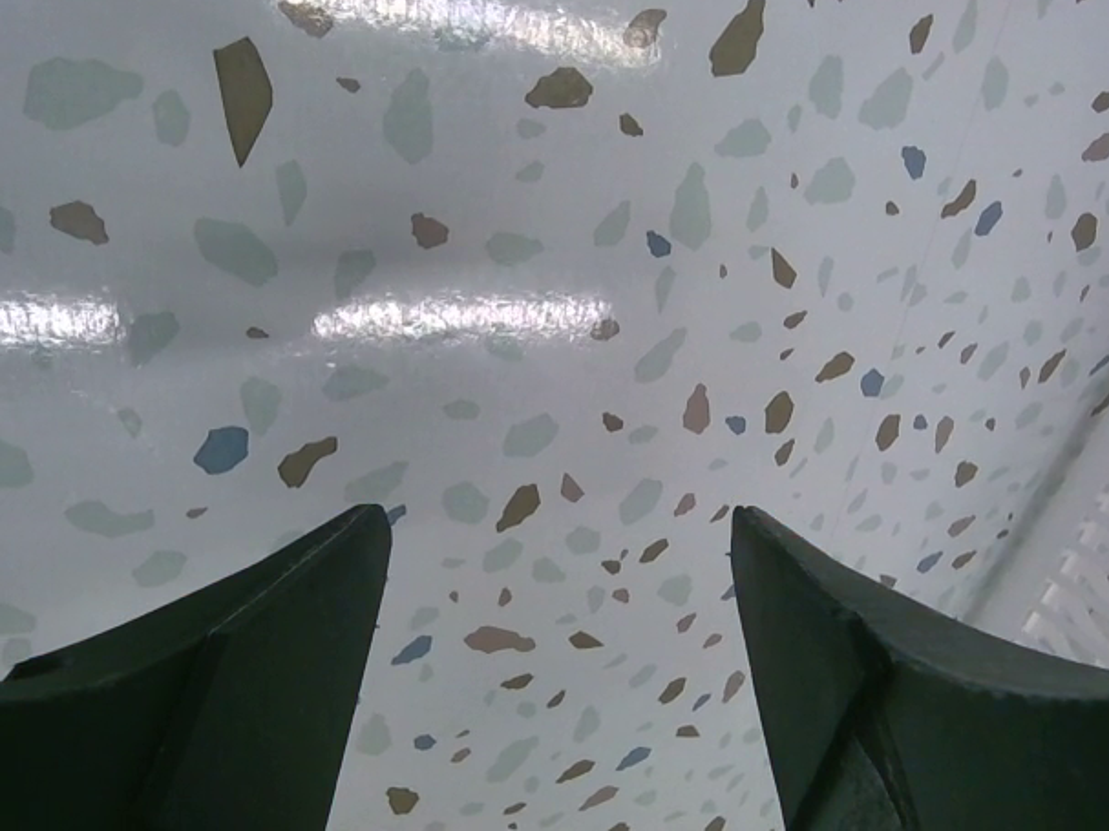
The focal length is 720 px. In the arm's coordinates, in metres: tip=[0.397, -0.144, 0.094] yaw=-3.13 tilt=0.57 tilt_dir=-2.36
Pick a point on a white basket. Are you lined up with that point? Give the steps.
White basket: pixel (1082, 594)
Spot straight below the gripper: (453, 372)
Error right in the picture ≈ 0.334 m
Error up in the picture ≈ -0.181 m
Picture right, in the arm's axes = (cos(yaw), sin(yaw)) = (cos(-3.13), sin(-3.13)) = (-1.000, -0.012)
Picture up, in the arm's axes = (-sin(yaw), cos(yaw)) = (0.012, -1.000)
Move = error right × picture right + error up × picture up = 0.334 × (-1.000, -0.012) + (-0.181) × (0.012, -1.000) = (-0.336, 0.177) m
Target = tip + move = (0.397, -0.144) + (-0.336, 0.177) = (0.061, 0.033) m
Length of the move = √((-0.336)² + 0.177²) = 0.380 m
Lined up (within 0.02 m)? 0.380 ≥ 0.02, so no
